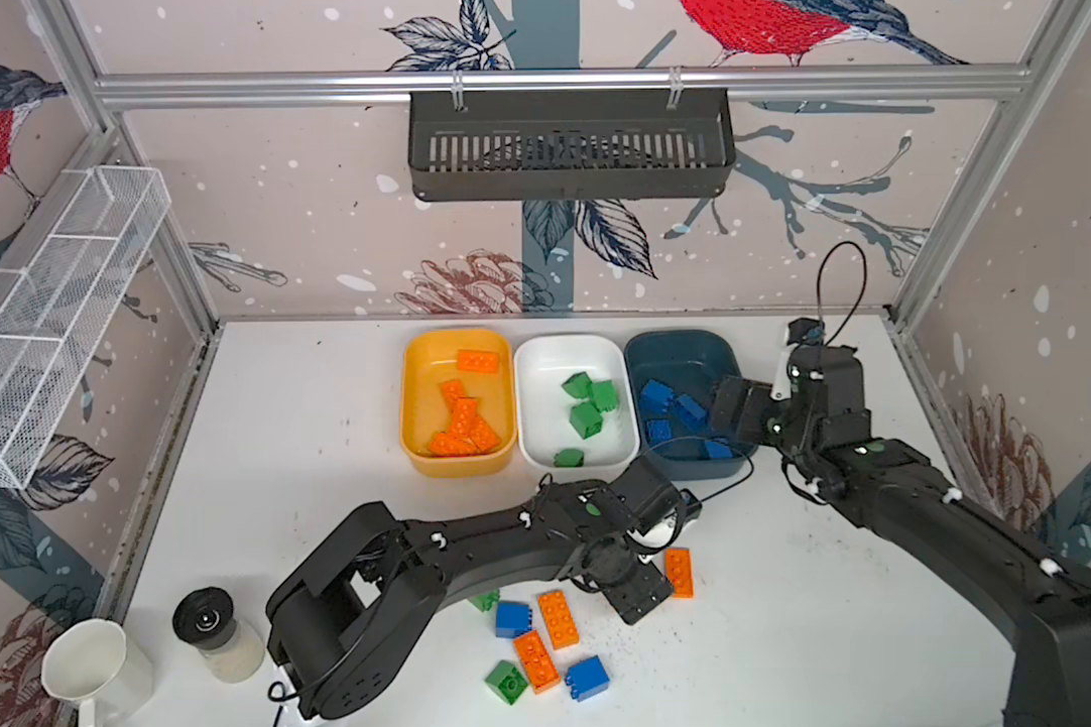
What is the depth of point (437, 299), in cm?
125.3
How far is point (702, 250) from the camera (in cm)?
119.2
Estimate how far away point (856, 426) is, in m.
0.69
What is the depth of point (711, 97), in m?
0.93
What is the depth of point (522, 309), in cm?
127.0
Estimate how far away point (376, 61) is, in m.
0.95
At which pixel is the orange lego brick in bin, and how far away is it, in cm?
(469, 360), 115.5 cm
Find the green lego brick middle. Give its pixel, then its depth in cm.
(605, 393), 109.6 cm
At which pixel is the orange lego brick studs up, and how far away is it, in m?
(558, 615), 0.885 m
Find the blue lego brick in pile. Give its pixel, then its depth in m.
(508, 613), 0.895 m
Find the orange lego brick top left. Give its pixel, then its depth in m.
(454, 441), 1.063 m
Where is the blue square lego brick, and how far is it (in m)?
(653, 393), 1.093 m
